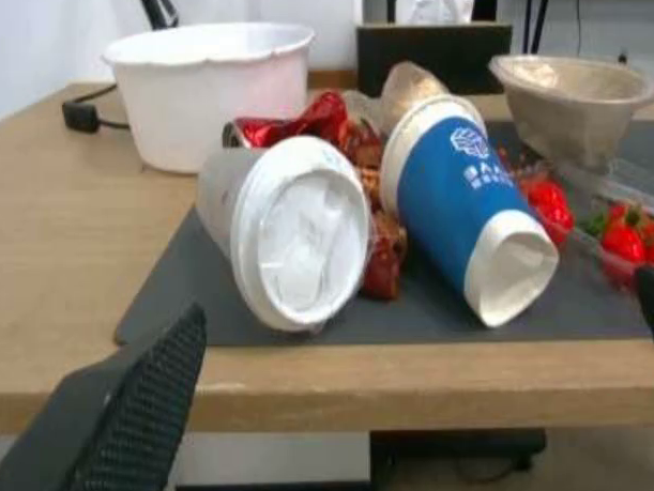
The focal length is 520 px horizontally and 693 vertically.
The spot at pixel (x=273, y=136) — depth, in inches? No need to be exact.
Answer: Looks like 18 inches.
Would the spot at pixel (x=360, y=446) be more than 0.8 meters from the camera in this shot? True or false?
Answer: true
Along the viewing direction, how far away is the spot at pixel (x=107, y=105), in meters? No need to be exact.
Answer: Roughly 0.75 meters.
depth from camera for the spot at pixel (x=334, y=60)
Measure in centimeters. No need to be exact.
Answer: Roughly 82 centimeters from the viewpoint.
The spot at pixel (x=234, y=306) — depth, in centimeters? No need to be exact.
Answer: Its depth is about 34 centimeters.
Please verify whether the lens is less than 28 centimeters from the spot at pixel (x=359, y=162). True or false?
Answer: false
